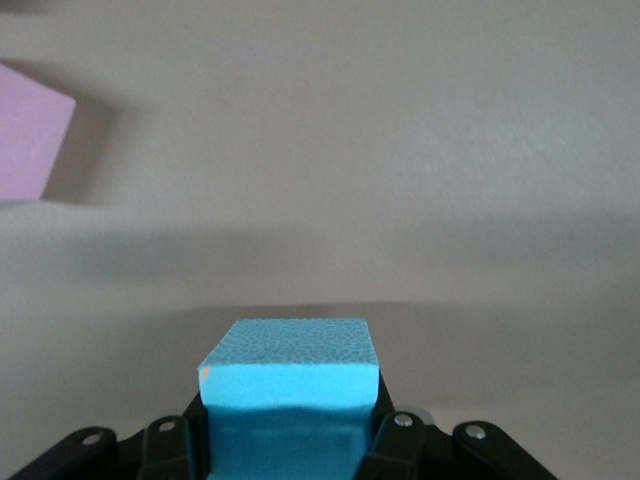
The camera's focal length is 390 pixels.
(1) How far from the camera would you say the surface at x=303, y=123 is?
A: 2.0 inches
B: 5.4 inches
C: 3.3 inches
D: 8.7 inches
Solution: D
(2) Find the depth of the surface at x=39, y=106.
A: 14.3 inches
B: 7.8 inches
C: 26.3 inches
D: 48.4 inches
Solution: B
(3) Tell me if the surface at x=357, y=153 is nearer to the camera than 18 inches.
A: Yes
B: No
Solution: A
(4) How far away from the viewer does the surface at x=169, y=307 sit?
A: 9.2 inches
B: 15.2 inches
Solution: A
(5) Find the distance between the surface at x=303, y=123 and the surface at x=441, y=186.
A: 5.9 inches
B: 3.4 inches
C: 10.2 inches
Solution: B
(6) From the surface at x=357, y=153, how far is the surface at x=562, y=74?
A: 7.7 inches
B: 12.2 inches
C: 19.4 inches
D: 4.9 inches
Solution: D
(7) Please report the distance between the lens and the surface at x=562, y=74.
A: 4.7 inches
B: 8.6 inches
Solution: B
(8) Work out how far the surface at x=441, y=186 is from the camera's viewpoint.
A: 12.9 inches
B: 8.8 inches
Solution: B
